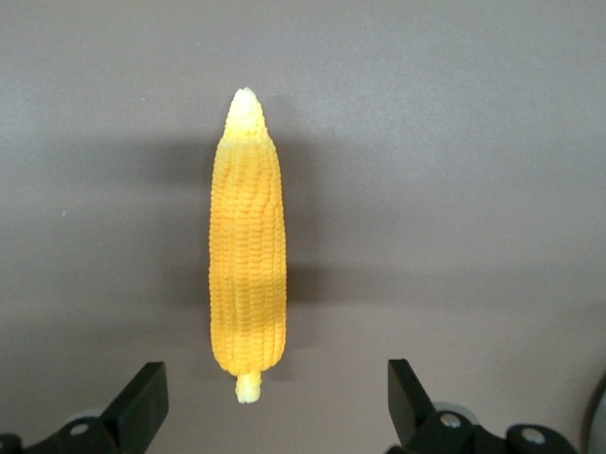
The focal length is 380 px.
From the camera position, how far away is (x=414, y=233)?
264 millimetres

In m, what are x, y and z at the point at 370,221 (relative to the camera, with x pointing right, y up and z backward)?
(0.047, 0.004, -0.263)

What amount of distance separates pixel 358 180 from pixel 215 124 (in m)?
0.103

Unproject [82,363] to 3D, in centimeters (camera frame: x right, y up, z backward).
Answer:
(-17.3, -10.7, -29.1)

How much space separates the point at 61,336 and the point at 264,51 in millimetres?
257

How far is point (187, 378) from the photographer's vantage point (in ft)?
0.965

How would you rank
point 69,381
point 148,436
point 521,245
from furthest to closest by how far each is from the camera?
point 69,381 > point 521,245 > point 148,436

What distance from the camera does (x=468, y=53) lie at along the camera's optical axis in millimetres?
236

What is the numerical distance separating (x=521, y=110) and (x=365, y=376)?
221 millimetres

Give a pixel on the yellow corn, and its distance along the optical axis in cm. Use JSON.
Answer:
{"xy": [248, 257], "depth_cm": 22.6}

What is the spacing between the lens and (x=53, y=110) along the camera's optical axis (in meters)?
0.245

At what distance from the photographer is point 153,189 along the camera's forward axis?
0.847 feet

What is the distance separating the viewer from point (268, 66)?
23.9cm

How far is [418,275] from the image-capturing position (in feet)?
0.892

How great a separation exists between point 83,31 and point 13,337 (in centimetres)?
23.0

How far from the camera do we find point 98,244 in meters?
0.268

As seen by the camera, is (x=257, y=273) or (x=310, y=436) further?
(x=310, y=436)

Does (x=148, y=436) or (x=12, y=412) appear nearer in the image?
(x=148, y=436)
